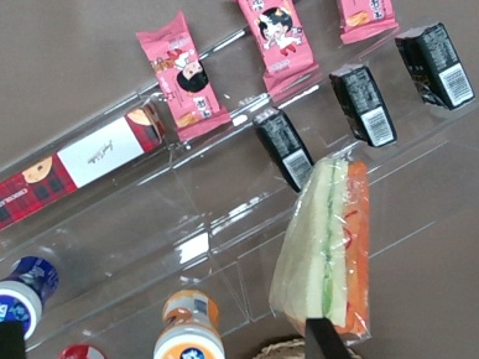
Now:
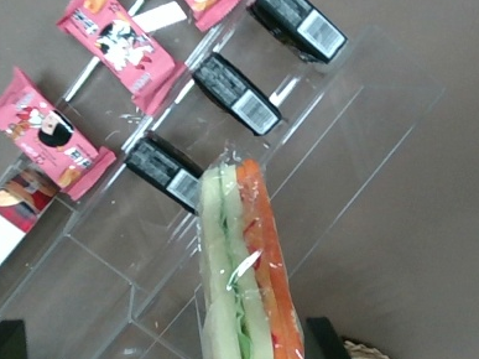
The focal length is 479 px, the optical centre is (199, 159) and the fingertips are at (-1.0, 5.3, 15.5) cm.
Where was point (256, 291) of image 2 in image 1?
[343, 265]
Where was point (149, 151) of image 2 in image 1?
[281, 124]
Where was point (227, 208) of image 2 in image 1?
[335, 193]
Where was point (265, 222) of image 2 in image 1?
[363, 215]
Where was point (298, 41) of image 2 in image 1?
[434, 83]
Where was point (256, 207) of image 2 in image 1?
[359, 201]
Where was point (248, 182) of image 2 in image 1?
[356, 180]
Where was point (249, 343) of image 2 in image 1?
[330, 301]
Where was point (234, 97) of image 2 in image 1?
[367, 107]
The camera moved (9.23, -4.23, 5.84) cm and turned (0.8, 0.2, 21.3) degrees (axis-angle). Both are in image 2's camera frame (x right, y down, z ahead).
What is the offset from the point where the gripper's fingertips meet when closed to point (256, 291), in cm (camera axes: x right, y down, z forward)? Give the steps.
Same point in image 1: (343, 265)
Lens distortion: small
Corrected for the turn = (343, 265) rotated by (-0.8, -0.2, -21.3) degrees = (371, 212)
Parallax in x = 371 - 256 = 115 px
Pixels from centre = 371 - 199 = 172 px
Depth = (focal length × move right - pixels from centre × move ahead) / parallax = (479 × 9.23 - 172 × 5.84) / 115 = (4421.17 - 1004.48) / 115 = 3416.69 / 115 = 29.7 cm
Right of the camera = (x - centre x) × depth / focal length = (256 - 199) × 29.7 / 479 = 3.5 cm
Down from the camera = (y - centre y) × depth / focal length = (291 - 159) × 29.7 / 479 = 8.2 cm
Offset = (right, down, depth) - fingertips = (3.5, 8.2, 29.7) - (-1.0, 5.3, 15.5) = (4.5, 2.9, 14.2) cm
Between the fingers? no
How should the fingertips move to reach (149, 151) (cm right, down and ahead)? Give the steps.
Same point in image 1: (281, 124)
Lens distortion: small
Corrected for the turn = (281, 124) rotated by (-0.8, -0.2, -21.3) degrees = (262, 104)
Parallax in x = 262 - 149 = 113 px
Pixels from centre = 262 - 199 = 63 px
Depth = (focal length × move right - pixels from centre × move ahead) / parallax = (479 × 9.23 - 63 × 5.84) / 113 = (4421.17 - 367.92) / 113 = 4053.25 / 113 = 35.9 cm
Right of the camera = (x - centre x) × depth / focal length = (149 - 199) × 35.9 / 479 = -3.7 cm
Down from the camera = (y - centre y) × depth / focal length = (151 - 159) × 35.9 / 479 = -0.6 cm
Offset = (right, down, depth) - fingertips = (-3.7, -0.6, 35.9) - (-1.0, 5.3, 15.5) = (-2.7, -5.9, 20.4) cm
Between the fingers? no
